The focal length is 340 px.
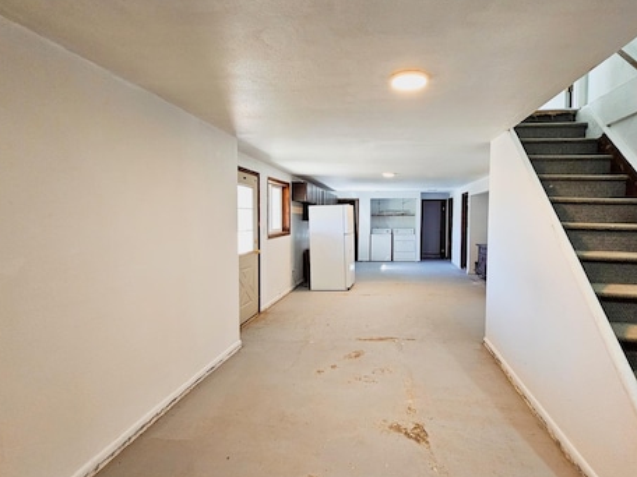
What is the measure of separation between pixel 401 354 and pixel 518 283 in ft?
4.18

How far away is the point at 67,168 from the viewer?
1.72m

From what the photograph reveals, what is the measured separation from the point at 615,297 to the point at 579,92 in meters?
3.06

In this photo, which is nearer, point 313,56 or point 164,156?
point 313,56

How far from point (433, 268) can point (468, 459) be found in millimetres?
6679

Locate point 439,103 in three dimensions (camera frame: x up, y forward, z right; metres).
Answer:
(0.89, 2.18, 0.81)

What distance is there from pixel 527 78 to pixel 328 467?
2296 millimetres

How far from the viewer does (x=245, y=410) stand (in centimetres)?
236

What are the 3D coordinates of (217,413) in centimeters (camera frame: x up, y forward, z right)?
(-115, 235, -64)

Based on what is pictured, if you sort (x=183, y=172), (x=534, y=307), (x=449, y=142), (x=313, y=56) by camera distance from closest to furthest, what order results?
(x=313, y=56) → (x=534, y=307) → (x=183, y=172) → (x=449, y=142)

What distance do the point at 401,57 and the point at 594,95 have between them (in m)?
2.97

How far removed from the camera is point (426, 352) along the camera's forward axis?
3.19 m

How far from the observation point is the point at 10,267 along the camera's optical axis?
1.49 m

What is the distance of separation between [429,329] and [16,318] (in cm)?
347

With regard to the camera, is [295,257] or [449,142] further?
[295,257]

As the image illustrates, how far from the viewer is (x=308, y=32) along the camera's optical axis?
1386 millimetres

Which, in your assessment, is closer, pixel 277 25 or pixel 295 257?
pixel 277 25

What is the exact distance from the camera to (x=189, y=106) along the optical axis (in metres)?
2.47

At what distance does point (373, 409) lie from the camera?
2.28 metres

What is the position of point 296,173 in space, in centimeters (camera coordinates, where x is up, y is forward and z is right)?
(112, 600, -31)

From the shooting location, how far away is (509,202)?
8.80 ft

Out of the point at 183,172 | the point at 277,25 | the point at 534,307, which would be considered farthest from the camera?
the point at 183,172

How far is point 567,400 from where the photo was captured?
1.70 m
